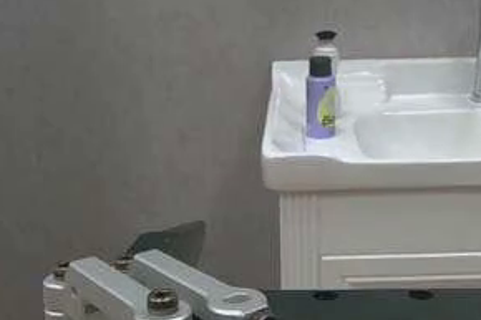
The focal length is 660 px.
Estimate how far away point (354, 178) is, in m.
0.742
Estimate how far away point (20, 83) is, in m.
1.102
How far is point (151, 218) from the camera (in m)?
1.172
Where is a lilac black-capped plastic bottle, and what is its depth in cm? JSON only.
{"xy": [319, 78], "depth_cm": 89.3}
